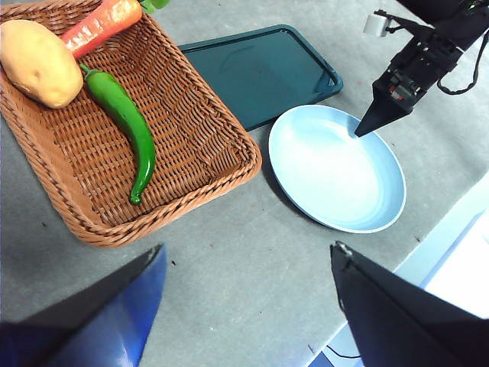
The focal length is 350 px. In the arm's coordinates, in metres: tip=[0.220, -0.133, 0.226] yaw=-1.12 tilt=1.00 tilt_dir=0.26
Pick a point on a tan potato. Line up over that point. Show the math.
Tan potato: pixel (34, 62)
Where the gripper would land: (182, 353)
Gap right in the image ≈ -0.173 m
Gap up in the image ≈ 0.230 m
Image right, in the arm's axes = (cos(yaw), sin(yaw)) = (cos(-1.12), sin(-1.12)) = (0.436, -0.900)
Image up, in the arm's axes = (-sin(yaw), cos(yaw)) = (0.900, 0.436)
Move = gap right × image right + gap up × image up = -0.173 × (0.436, -0.900) + 0.230 × (0.900, 0.436) = (0.132, 0.256) m
New position = tip + move = (0.220, -0.133) + (0.132, 0.256) = (0.352, 0.123) m
Distance to move = √(0.132² + 0.256²) = 0.288 m
Lined up already (within 0.02 m)? 0.288 ≥ 0.02, so no
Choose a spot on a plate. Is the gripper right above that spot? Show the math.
Plate: pixel (336, 172)
Where the gripper would land: (182, 353)
Gap right in the image ≈ 0.183 m
Gap up in the image ≈ 0.229 m
Image right, in the arm's axes = (cos(yaw), sin(yaw)) = (cos(-1.12), sin(-1.12)) = (0.436, -0.900)
Image up, in the arm's axes = (-sin(yaw), cos(yaw)) = (0.900, 0.436)
Move = gap right × image right + gap up × image up = 0.183 × (0.436, -0.900) + 0.229 × (0.900, 0.436) = (0.286, -0.065) m
New position = tip + move = (0.220, -0.133) + (0.286, -0.065) = (0.506, -0.198) m
Distance to move = √(0.286² + (-0.065)²) = 0.293 m
Lined up (within 0.02 m)? 0.293 ≥ 0.02, so no
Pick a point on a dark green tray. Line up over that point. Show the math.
Dark green tray: pixel (260, 69)
Where the gripper would land: (182, 353)
Gap right in the image ≈ 0.075 m
Gap up in the image ≈ 0.395 m
Image right, in the arm's axes = (cos(yaw), sin(yaw)) = (cos(-1.12), sin(-1.12)) = (0.436, -0.900)
Image up, in the arm's axes = (-sin(yaw), cos(yaw)) = (0.900, 0.436)
Move = gap right × image right + gap up × image up = 0.075 × (0.436, -0.900) + 0.395 × (0.900, 0.436) = (0.388, 0.105) m
New position = tip + move = (0.220, -0.133) + (0.388, 0.105) = (0.608, -0.028) m
Distance to move = √(0.388² + 0.105²) = 0.402 m
Lined up already (within 0.02 m)? 0.402 ≥ 0.02, so no
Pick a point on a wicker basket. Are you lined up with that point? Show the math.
Wicker basket: pixel (222, 134)
Where the gripper would land: (182, 353)
Gap right in the image ≈ 0.015 m
Gap up in the image ≈ 0.212 m
Image right, in the arm's axes = (cos(yaw), sin(yaw)) = (cos(-1.12), sin(-1.12)) = (0.436, -0.900)
Image up, in the arm's axes = (-sin(yaw), cos(yaw)) = (0.900, 0.436)
Move = gap right × image right + gap up × image up = 0.015 × (0.436, -0.900) + 0.212 × (0.900, 0.436) = (0.197, 0.079) m
New position = tip + move = (0.220, -0.133) + (0.197, 0.079) = (0.417, -0.054) m
Distance to move = √(0.197² + 0.079²) = 0.212 m
Lined up (within 0.02 m)? 0.212 ≥ 0.02, so no
